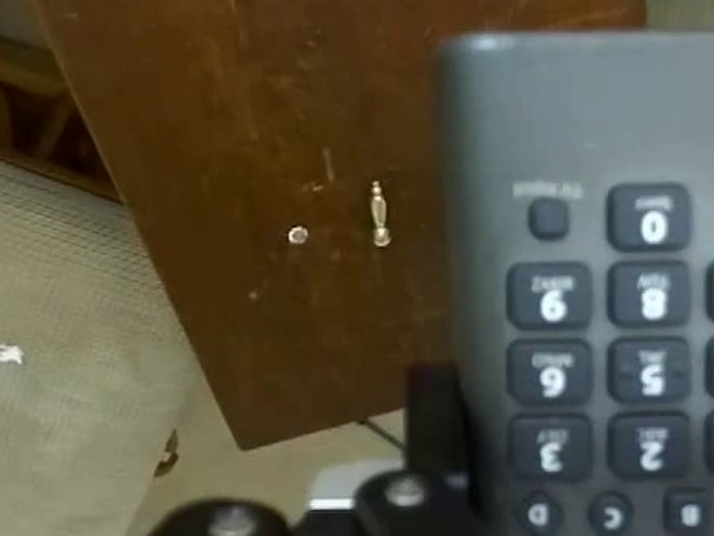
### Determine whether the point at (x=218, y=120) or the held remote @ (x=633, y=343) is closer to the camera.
held remote @ (x=633, y=343)

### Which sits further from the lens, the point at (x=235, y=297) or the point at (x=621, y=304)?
point at (x=235, y=297)

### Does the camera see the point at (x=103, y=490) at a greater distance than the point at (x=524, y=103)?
Yes

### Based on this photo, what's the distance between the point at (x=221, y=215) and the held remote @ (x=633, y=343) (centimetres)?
69.9

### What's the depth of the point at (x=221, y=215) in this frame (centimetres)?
82.6

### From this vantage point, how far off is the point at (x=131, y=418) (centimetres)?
119.2

